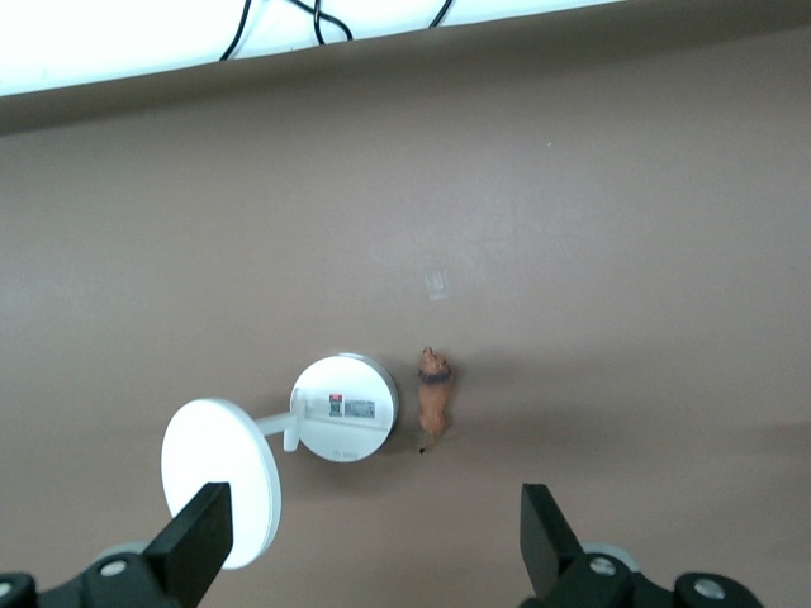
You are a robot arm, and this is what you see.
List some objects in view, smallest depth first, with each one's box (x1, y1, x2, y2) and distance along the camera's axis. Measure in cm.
1. brown toy dog: [418, 347, 452, 453]; 48.4 cm
2. white desk lamp: [161, 353, 398, 569]; 54.7 cm

